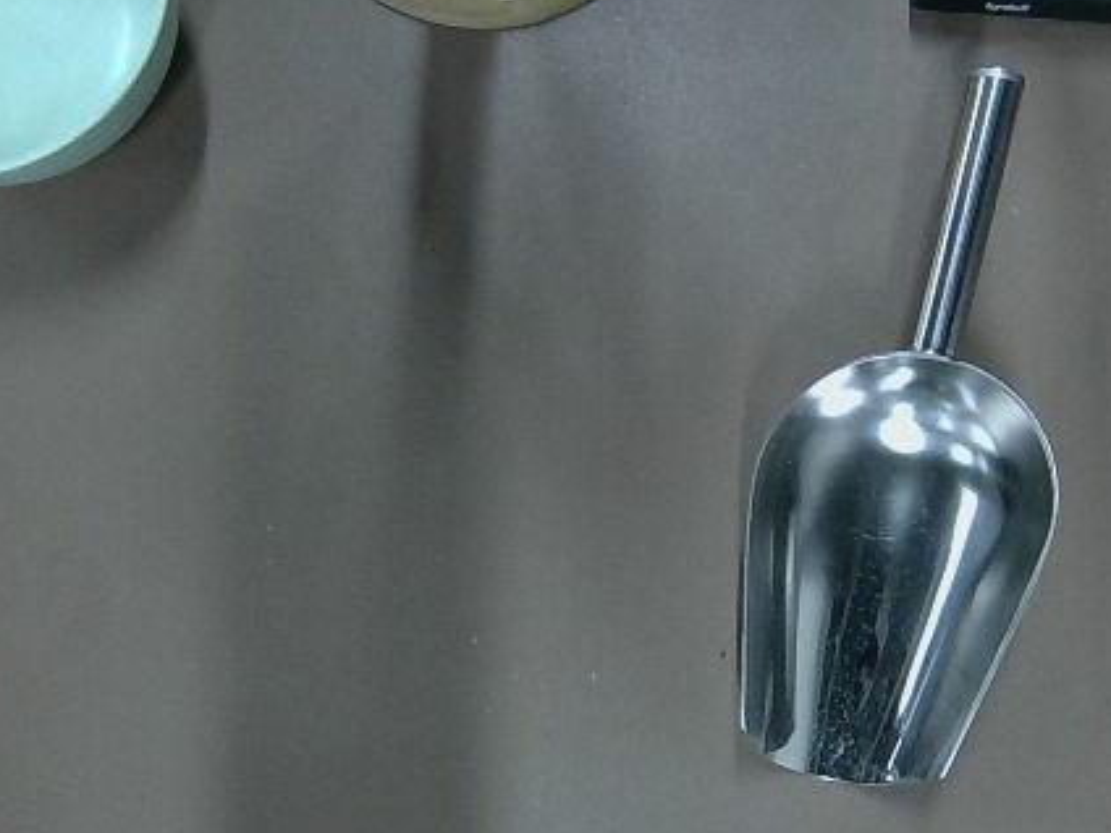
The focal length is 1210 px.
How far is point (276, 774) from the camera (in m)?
0.421
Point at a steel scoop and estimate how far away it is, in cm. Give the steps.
Location: (894, 593)
Edge pixels: (813, 385), (1056, 482)
Size in the image = sqrt((1056 - 813)**2 + (482 - 385)**2) = 262 px
Actual size ~ 8.4 cm
Depth = focal length * actual size / size in the image = 1210 * 8.4 / 262 = 38.8 cm
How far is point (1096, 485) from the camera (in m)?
0.428
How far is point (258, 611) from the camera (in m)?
0.426
